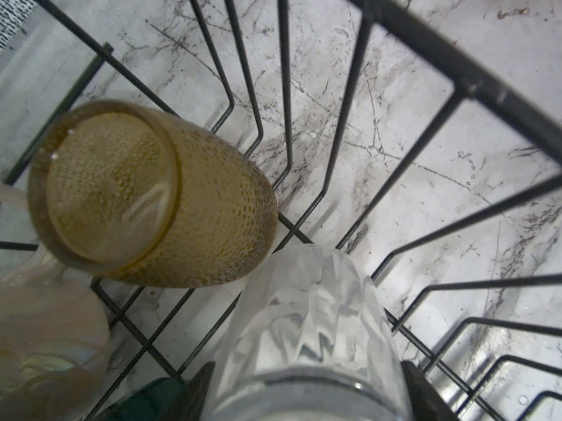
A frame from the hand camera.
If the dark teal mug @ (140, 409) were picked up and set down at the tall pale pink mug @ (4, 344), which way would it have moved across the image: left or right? left
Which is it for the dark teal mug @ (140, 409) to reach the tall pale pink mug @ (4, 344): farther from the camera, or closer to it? farther
